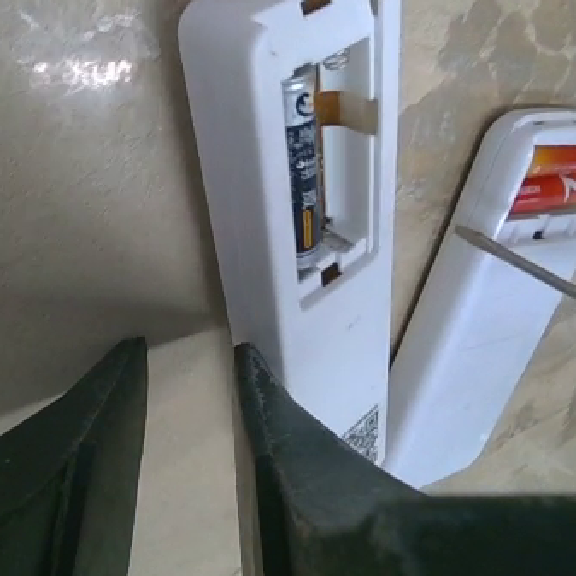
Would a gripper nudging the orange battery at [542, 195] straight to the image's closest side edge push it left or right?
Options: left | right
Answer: right
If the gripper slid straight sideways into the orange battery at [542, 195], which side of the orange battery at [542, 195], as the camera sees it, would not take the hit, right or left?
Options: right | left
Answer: right
